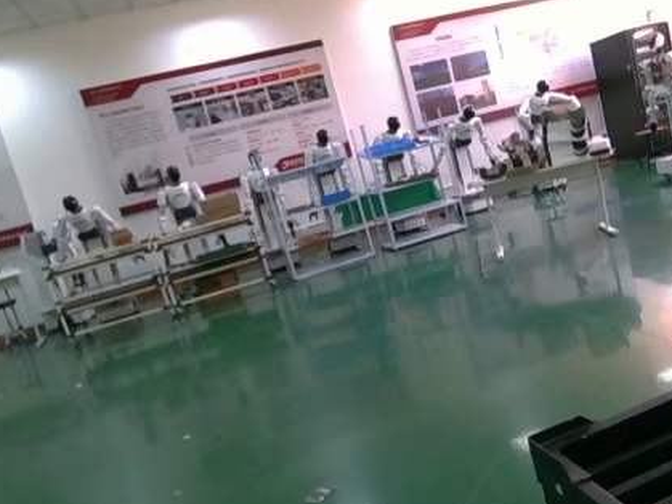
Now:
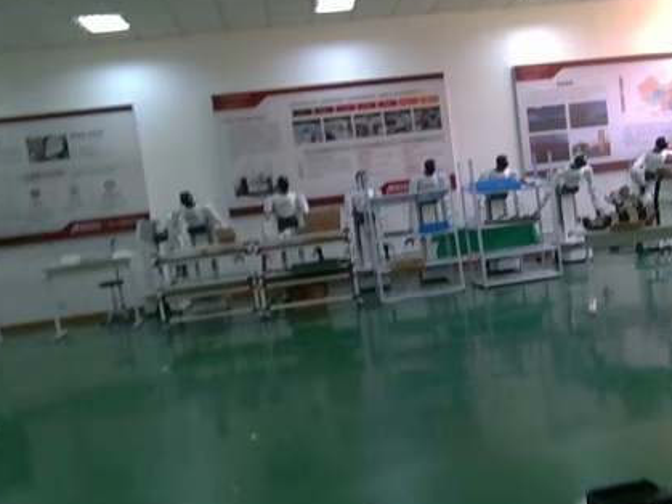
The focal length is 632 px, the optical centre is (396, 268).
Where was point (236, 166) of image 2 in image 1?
[120, 162]
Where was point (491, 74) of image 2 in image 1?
[370, 36]
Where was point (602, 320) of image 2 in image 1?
[510, 264]
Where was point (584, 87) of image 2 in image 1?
[462, 39]
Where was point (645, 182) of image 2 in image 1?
[533, 126]
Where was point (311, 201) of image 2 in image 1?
[206, 188]
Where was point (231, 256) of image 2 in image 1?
[130, 256]
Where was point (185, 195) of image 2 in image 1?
[68, 199]
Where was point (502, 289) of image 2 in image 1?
[412, 249]
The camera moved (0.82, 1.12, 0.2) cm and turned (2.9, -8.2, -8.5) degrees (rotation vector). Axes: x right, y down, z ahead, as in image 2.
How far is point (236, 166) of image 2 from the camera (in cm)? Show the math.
Match in image 1: (120, 162)
Lens distortion: small
Corrected for the turn = (120, 162) rotated by (-2.9, 8.2, 8.5) degrees = (239, 168)
Parallax in x = 239 − 236 = 3 px, too small to triangulate
Depth by eye ≈ 743.2 cm
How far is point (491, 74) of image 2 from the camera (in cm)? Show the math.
Match in image 1: (370, 36)
Lens distortion: small
Corrected for the turn = (370, 36) rotated by (-2.9, 8.2, 8.5) degrees = (492, 75)
Parallax in x = 492 − 491 = 1 px, too small to triangulate
Depth by eye ≈ 772.7 cm
